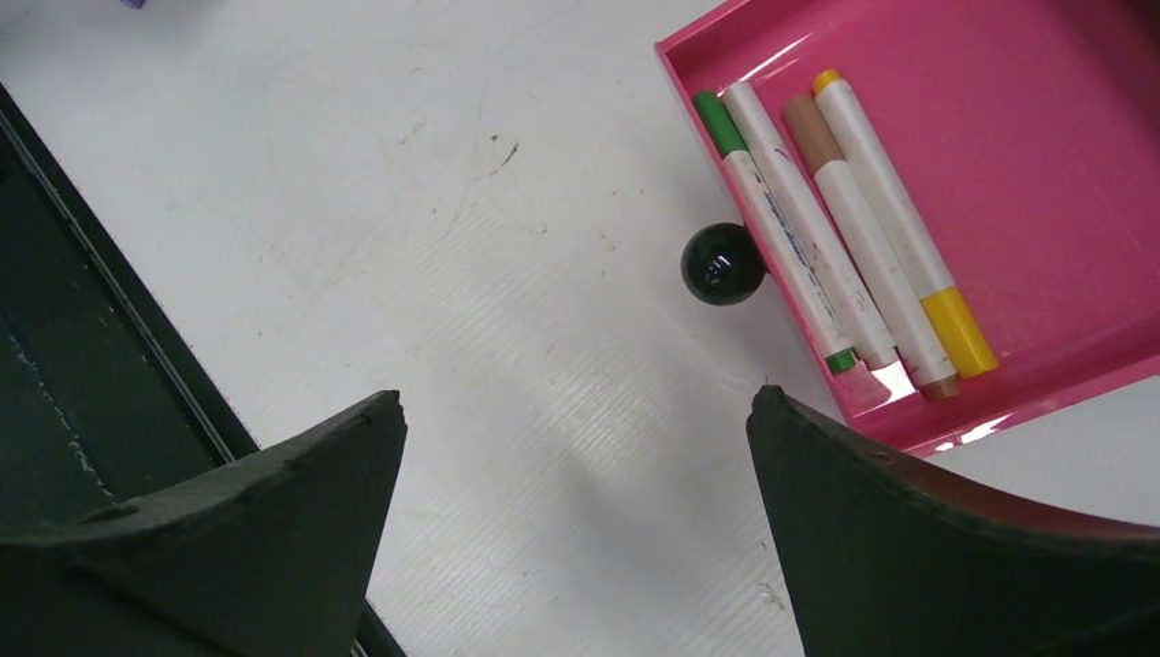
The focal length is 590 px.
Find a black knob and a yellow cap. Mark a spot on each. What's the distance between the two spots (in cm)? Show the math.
Black knob: at (722, 267), depth ~ 20.8 cm
Yellow cap: at (948, 314), depth ~ 19.9 cm
Difference across the image ~ 7.6 cm
Depth difference = 20.8 - 19.9 = 0.9 cm
Distance = sqrt(difference across the image**2 + depth difference**2) = sqrt(7.6**2 + 0.9**2) = 7.7 cm
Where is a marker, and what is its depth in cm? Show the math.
Location: (928, 274)
Edges: (822, 73), (980, 373)
Size in pixels = sqrt((980 - 822)**2 + (373 - 73)**2) = 339 px
Actual size ~ 12.3 cm
Distance from the camera = focal length * actual size / size in pixels = 590 * 12.3 / 339 = 21.4 cm
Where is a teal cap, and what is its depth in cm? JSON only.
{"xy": [710, 101], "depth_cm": 23.5}
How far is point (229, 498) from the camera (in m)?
0.080
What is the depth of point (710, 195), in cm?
34.8
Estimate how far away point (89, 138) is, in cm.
41.4
